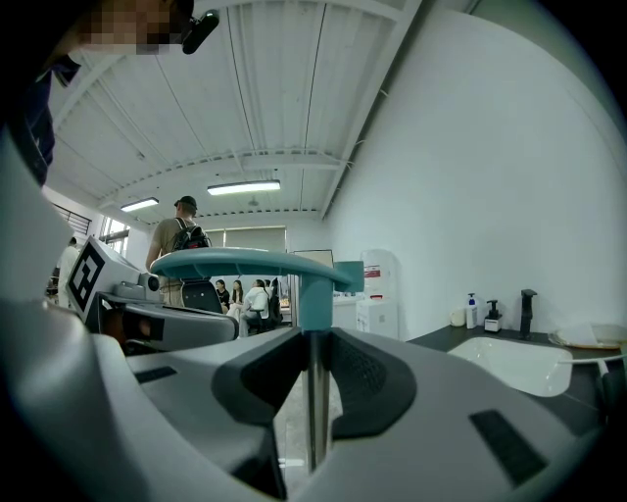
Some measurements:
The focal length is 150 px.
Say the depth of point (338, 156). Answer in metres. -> approximately 2.100 m
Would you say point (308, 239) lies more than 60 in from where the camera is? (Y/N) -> Y
